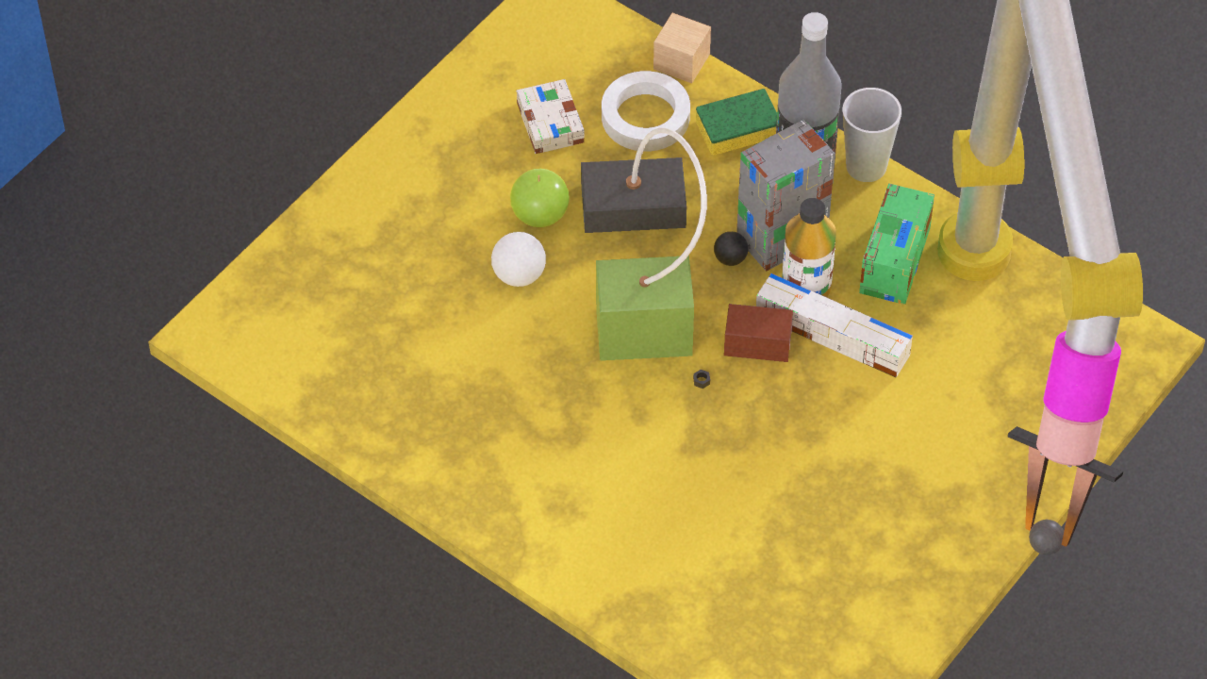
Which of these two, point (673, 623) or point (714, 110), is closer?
point (673, 623)

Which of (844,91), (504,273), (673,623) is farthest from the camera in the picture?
(844,91)

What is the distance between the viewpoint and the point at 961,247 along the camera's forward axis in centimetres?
401.8

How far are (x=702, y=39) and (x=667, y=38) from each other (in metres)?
0.045

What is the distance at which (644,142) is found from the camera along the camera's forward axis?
395.3 centimetres

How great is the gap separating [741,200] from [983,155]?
32.0 centimetres

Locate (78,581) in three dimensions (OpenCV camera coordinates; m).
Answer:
(-0.756, 0.349, 4.707)

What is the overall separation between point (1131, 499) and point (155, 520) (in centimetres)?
142.8

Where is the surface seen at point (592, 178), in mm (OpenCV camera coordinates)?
(-14, -200, 4068)

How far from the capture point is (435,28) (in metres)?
5.316

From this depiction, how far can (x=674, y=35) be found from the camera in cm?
419.4

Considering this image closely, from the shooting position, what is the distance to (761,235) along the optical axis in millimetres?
4000

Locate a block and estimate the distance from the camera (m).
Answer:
(758, 333), 3.929 m

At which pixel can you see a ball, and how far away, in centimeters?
[1046,537], 362.4 centimeters

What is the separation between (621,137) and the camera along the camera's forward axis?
4.145 meters

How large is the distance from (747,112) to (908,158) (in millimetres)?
1049

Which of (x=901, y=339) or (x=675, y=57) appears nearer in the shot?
(x=901, y=339)

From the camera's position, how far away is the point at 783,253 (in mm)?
4033

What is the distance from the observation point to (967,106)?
205.47 inches
